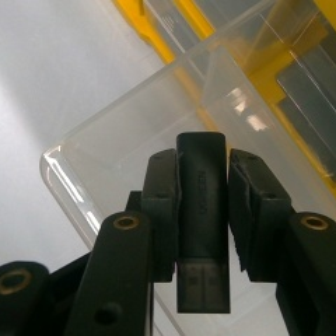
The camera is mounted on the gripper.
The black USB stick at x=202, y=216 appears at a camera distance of 0.096 metres.
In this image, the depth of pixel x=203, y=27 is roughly 0.189 metres.
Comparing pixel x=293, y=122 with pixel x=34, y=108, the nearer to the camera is pixel x=293, y=122.
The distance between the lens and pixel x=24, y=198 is 0.297 metres.
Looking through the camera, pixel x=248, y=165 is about 0.092 metres away.
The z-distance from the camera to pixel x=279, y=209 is 0.074 metres.
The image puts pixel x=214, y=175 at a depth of 0.102 metres.
